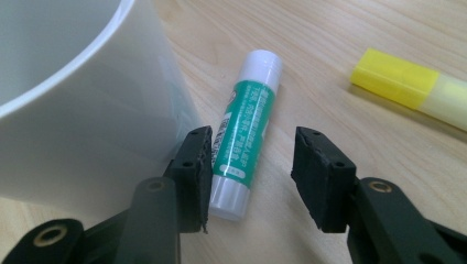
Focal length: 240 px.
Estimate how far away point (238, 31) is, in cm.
19.8
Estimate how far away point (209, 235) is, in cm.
12.0
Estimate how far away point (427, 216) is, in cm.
11.2
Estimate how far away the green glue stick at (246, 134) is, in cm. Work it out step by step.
Real size: about 2.4 cm
Endpoints: (219, 127), (263, 139)
Size in the image = sqrt((263 - 219)^2 + (139 - 127)^2) = 46 px
Depth = focal length * real size / size in the image = 240 * 2.4 / 46 = 12.5 cm
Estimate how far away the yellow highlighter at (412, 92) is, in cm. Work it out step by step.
Real size: about 2.5 cm
Endpoints: (406, 107), (423, 67)
Size in the image = sqrt((423 - 406)^2 + (107 - 67)^2) = 43 px
Depth = focal length * real size / size in the image = 240 * 2.5 / 43 = 14.0 cm
